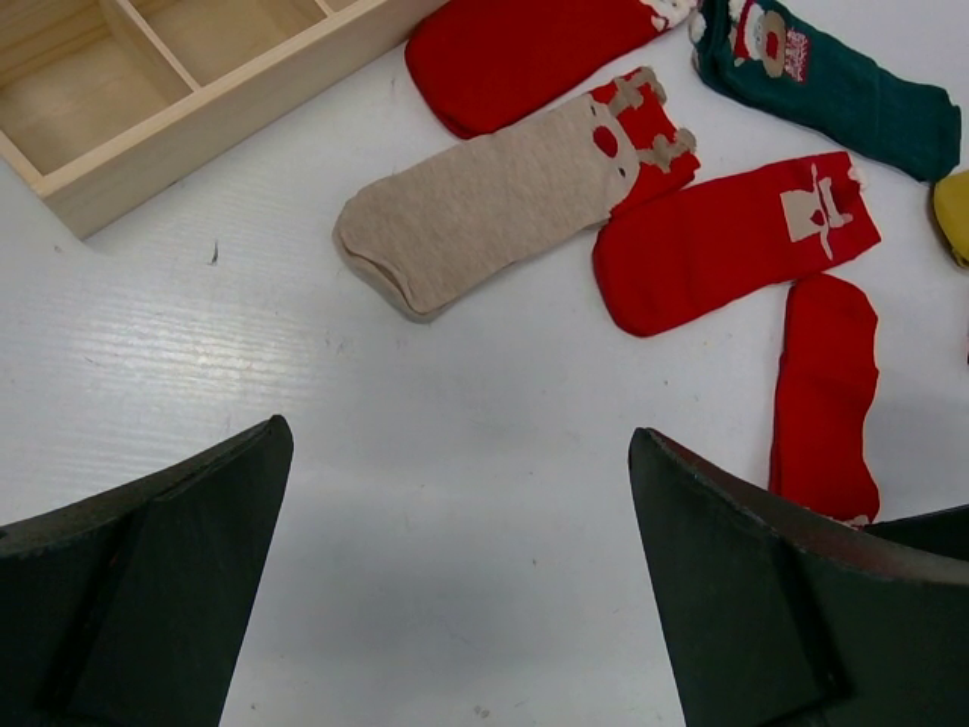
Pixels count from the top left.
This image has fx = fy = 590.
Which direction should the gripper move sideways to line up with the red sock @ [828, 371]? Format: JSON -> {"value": "right"}
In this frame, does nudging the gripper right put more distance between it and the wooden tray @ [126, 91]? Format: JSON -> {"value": true}
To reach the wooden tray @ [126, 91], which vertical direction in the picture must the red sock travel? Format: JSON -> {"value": "up"}
